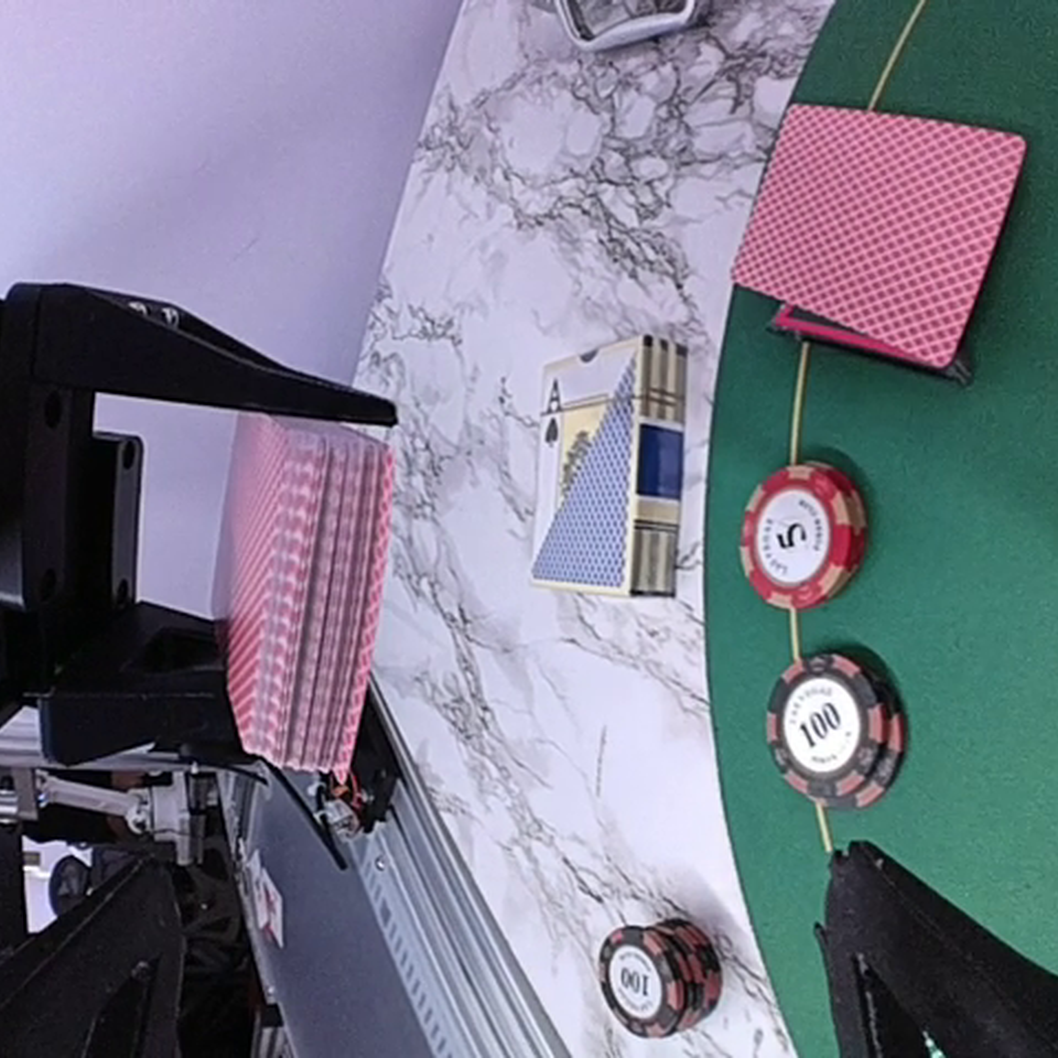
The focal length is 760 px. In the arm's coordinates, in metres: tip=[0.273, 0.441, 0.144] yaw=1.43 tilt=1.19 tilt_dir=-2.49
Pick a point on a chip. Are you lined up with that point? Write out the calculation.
Chip: at (803, 527)
Spot straight below the gripper: (960, 795)
Offset right in the picture ≈ -0.036 m
Offset up in the picture ≈ 0.075 m
Picture right, in the arm's axes = (cos(yaw), sin(yaw)) = (cos(1.43), sin(1.43)) = (0.140, 0.990)
Picture up, in the arm's axes = (-sin(yaw), cos(yaw)) = (-0.990, 0.140)
Move = offset right × picture right + offset up × picture up = -0.036 × (0.140, 0.990) + 0.075 × (-0.990, 0.140) = (-0.079, -0.025) m
Goal = tip + move = (0.273, 0.441) + (-0.079, -0.025) = (0.194, 0.416) m
Distance to move = √((-0.079)² + (-0.025)²) = 0.083 m
Lined up (within 0.02 m)? 0.083 ≥ 0.02, so no
